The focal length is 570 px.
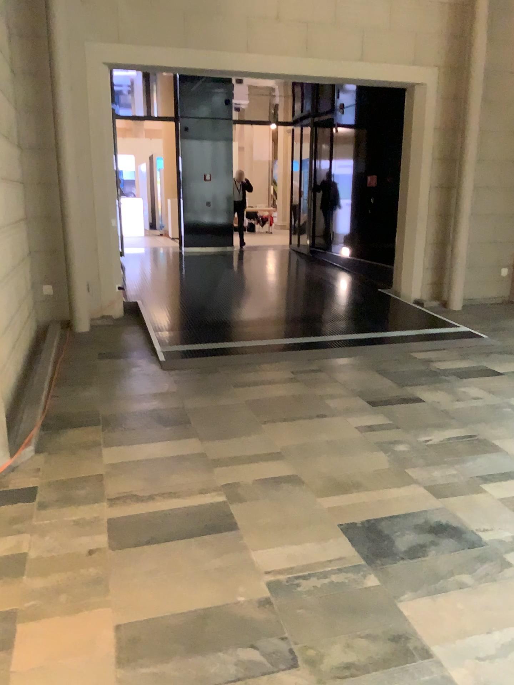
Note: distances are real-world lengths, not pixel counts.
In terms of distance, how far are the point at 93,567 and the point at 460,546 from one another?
160cm

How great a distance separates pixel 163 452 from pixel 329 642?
5.69ft

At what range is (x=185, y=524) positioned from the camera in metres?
2.71

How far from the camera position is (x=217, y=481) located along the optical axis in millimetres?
3125

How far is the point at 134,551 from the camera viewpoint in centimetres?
250

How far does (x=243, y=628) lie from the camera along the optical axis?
2.05 metres

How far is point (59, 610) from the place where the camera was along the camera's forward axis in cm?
215

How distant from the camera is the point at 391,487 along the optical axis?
3.05 m

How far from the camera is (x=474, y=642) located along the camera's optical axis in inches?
79.0

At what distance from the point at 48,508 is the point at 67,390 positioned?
169 centimetres

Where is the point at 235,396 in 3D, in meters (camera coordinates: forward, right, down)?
(4.44, -0.18, 0.43)

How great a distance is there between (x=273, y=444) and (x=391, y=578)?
1.38 m

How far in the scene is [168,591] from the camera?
225cm

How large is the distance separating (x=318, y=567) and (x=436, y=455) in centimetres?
135

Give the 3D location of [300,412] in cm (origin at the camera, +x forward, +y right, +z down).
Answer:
(411, 30, 52)

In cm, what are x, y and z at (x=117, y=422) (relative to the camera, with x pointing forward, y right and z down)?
(388, -96, 56)

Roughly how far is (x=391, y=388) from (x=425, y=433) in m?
0.90

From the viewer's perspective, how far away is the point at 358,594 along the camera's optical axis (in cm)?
224
